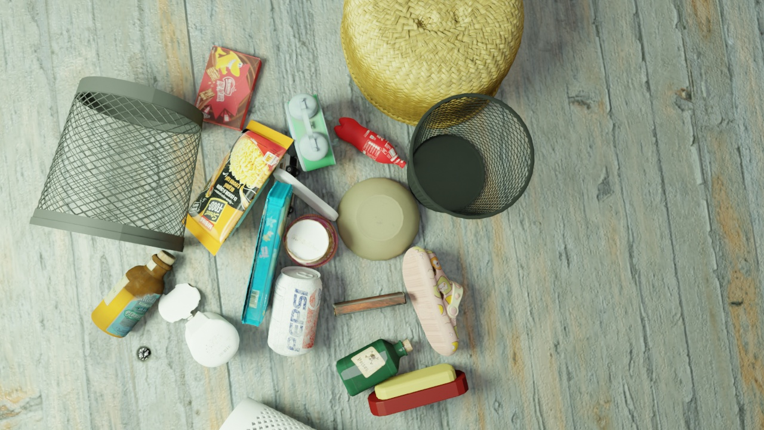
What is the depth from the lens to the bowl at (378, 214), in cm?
96.6
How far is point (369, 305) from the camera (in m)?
0.939
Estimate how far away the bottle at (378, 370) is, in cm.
95.0
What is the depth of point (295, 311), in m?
0.884
